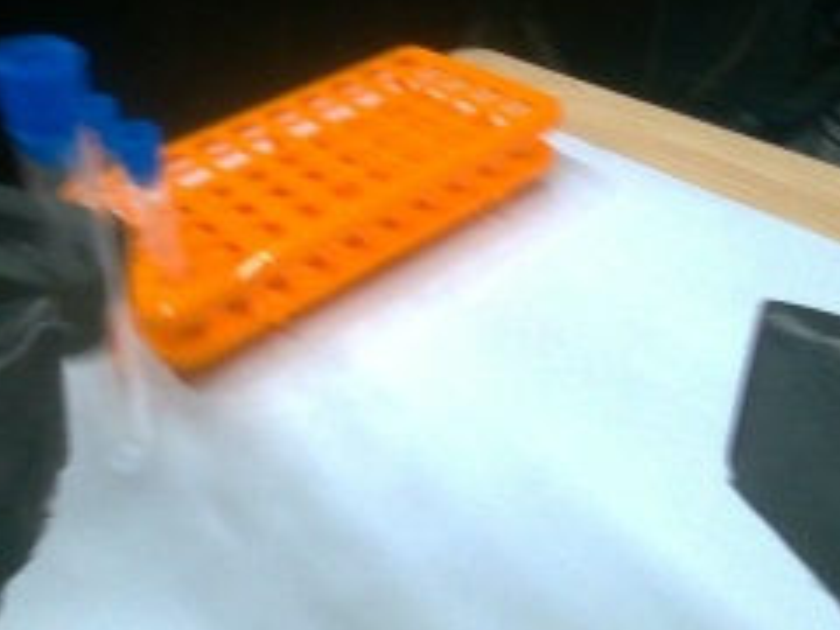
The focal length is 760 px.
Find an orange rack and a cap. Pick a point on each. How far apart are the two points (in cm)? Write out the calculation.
Orange rack: pixel (330, 180), depth ~ 35.9 cm
Cap: pixel (36, 64), depth ~ 14.4 cm
Difference across the image ~ 6.0 cm
Depth difference = 35.9 - 14.4 = 21.5 cm
Straight-line distance = sqrt(difference across the image**2 + depth difference**2) = sqrt(6.0**2 + 21.5**2) = 22.3 cm
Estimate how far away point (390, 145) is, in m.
0.379
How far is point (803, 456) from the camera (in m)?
0.077
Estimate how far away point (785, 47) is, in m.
1.346
